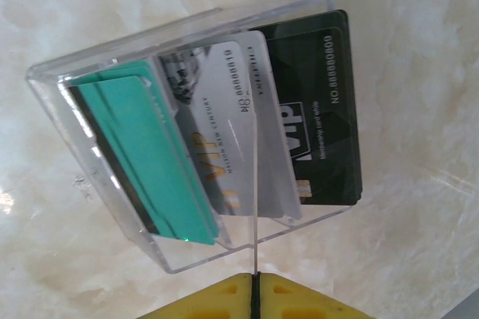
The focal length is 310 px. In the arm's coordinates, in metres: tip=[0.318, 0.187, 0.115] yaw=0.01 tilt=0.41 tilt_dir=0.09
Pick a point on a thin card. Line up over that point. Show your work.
Thin card: at (207, 76)
Where the gripper would land: (204, 202)
Gap right in the image ≈ 0.006 m
Gap up in the image ≈ 0.054 m
Image right, in the arm's axes = (cos(yaw), sin(yaw)) = (cos(0.01), sin(0.01)) = (1.000, 0.010)
Image up, in the arm's axes = (-sin(yaw), cos(yaw)) = (-0.010, 1.000)
Move = gap right · image right + gap up · image up = 0.006 · (1.000, 0.010) + 0.054 · (-0.010, 1.000) = (0.005, 0.054) m
Goal = tip + move = (0.318, 0.187) + (0.005, 0.054) = (0.323, 0.241) m
Length of the move = √(0.005² + 0.054²) = 0.054 m
Already lined up (within 0.02 m)? 0.054 ≥ 0.02, so no
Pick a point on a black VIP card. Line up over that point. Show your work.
Black VIP card: at (310, 51)
Where the gripper would land: (204, 202)
Gap right in the image ≈ 0.044 m
Gap up in the image ≈ 0.064 m
Image right, in the arm's axes = (cos(yaw), sin(yaw)) = (cos(0.01), sin(0.01)) = (1.000, 0.010)
Image up, in the arm's axes = (-sin(yaw), cos(yaw)) = (-0.010, 1.000)
Move = gap right · image right + gap up · image up = 0.044 · (1.000, 0.010) + 0.064 · (-0.010, 1.000) = (0.043, 0.064) m
Goal = tip + move = (0.318, 0.187) + (0.043, 0.064) = (0.361, 0.251) m
Length of the move = √(0.043² + 0.064²) = 0.077 m
Already lined up (within 0.02 m)? 0.077 ≥ 0.02, so no
